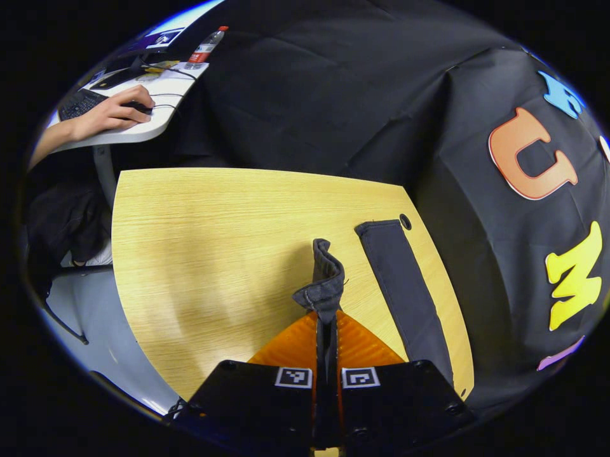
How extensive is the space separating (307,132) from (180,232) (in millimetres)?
641

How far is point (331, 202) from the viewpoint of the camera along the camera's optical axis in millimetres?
372

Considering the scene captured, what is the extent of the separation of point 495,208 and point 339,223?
1.592 feet

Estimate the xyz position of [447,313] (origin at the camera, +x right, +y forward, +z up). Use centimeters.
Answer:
(42.0, 45.3, -29.3)

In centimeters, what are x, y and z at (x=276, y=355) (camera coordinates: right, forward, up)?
(-1.7, 8.5, -7.3)

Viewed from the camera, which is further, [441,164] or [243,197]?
[441,164]

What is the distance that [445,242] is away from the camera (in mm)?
560

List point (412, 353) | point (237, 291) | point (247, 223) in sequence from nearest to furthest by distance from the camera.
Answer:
point (237, 291) → point (247, 223) → point (412, 353)

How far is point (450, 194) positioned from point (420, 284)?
1.133ft

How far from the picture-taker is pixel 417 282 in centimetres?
41.4

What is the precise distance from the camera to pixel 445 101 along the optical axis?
1.400 feet

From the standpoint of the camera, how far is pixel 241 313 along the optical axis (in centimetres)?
20.0

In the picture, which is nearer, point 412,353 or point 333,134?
point 412,353

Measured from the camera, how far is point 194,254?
20.1cm

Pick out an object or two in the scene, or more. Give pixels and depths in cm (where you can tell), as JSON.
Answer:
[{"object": "white desk", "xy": [141, 127]}, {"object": "light wooden table", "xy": [211, 241], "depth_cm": 22.0}, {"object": "bottle", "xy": [204, 46]}]

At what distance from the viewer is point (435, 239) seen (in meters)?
0.592

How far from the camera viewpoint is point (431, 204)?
583 mm

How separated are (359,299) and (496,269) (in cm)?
49.7
